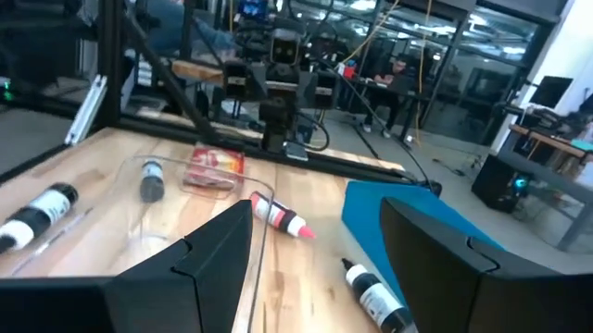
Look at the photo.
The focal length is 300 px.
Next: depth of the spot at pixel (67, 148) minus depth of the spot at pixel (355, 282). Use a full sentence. Relative to the spot at pixel (355, 282), the spot at pixel (67, 148) is further back by 0.157 m.
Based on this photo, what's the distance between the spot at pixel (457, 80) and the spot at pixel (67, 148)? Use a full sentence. The real-world distance between the spot at pixel (457, 80) and the spot at pixel (67, 148) is approximately 5.004 m.
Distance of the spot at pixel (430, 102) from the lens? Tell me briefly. The spot at pixel (430, 102) sits 4.586 m from the camera.
